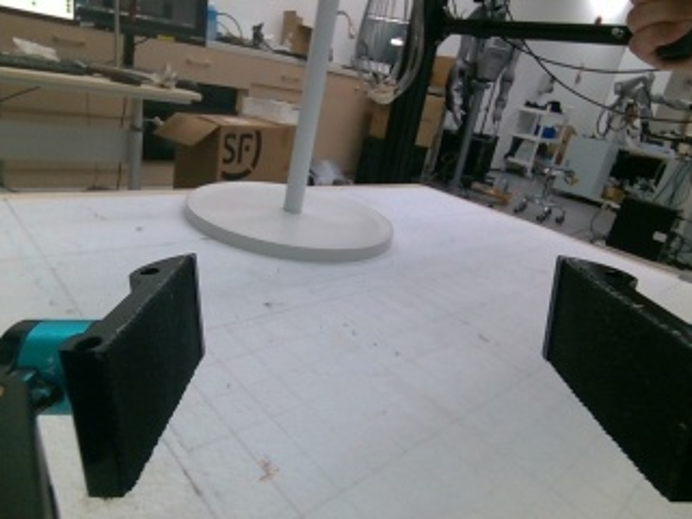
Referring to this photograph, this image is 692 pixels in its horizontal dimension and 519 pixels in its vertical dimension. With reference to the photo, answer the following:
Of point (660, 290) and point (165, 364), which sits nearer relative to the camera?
point (165, 364)

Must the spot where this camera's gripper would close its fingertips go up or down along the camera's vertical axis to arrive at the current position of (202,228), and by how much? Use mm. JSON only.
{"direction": "up", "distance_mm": 35}

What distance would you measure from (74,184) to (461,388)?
2500 millimetres

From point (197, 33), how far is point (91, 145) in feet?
2.106

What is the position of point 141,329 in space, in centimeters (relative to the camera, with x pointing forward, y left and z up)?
(7.3, 3.2, -1.1)

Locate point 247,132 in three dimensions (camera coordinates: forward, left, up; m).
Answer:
(1.983, 0.420, 0.538)

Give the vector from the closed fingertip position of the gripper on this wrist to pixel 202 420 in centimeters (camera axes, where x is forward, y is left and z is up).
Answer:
(8.8, 6.8, -6.3)

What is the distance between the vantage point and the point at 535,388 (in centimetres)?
28.0

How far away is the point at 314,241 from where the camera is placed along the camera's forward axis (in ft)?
1.347

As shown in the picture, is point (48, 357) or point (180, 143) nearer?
point (48, 357)

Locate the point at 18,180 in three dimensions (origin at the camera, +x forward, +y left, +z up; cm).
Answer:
(221.4, 159.8, 38.5)

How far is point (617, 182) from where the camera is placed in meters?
4.119

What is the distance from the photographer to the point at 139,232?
38.2 centimetres

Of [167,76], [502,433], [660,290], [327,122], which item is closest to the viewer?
[502,433]

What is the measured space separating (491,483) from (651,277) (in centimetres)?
47.1

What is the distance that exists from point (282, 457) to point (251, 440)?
0.61 inches

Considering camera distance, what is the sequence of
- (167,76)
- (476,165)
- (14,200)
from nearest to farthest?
1. (14,200)
2. (167,76)
3. (476,165)

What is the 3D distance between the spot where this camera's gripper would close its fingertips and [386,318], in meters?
0.213

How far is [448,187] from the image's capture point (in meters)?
3.703

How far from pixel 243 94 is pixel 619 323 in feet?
9.577

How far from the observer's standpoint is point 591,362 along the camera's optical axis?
0.091 metres

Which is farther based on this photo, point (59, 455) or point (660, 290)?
point (660, 290)

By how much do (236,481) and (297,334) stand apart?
0.114 m

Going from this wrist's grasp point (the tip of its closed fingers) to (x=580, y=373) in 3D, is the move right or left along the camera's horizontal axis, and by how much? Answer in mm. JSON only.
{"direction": "right", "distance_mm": 41}

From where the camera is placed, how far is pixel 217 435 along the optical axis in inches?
7.69

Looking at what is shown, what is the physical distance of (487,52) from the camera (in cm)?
345.4

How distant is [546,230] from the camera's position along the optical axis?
679 mm
